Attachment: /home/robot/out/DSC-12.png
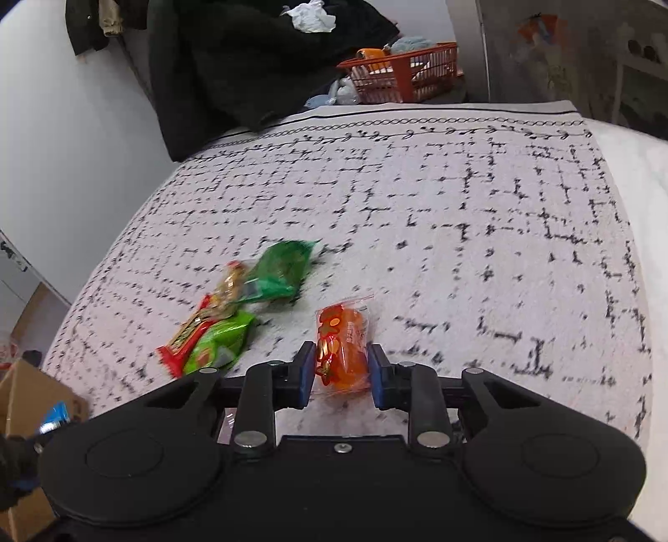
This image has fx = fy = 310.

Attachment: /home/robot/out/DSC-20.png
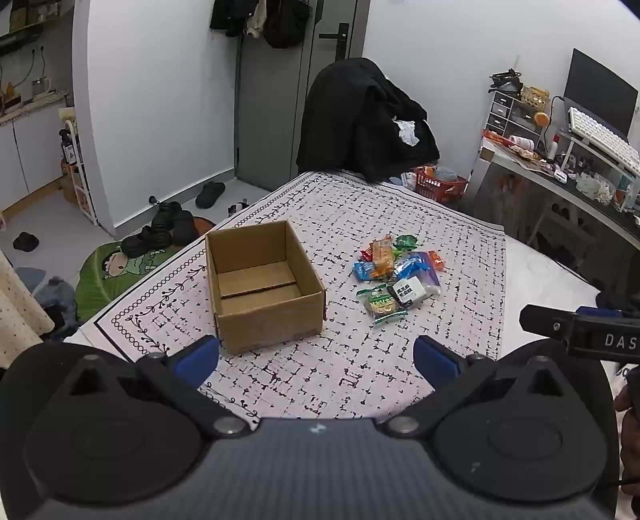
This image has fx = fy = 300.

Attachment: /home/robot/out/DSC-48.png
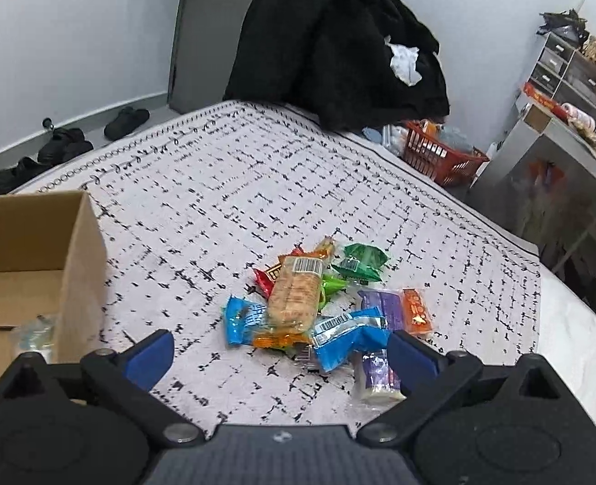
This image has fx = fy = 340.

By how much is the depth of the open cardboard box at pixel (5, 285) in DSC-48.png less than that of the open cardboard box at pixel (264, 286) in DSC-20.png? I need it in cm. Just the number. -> 29.1
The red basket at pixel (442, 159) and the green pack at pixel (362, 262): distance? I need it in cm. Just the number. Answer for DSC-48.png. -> 33.8
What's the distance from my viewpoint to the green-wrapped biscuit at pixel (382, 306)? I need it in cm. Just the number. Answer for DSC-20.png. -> 48.3
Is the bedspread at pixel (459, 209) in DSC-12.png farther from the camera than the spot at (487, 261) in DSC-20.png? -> Nope
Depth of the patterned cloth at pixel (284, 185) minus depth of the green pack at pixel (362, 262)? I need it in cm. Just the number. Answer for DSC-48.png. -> 11.2
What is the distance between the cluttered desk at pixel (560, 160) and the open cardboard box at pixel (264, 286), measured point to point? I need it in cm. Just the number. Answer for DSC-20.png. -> 111.1
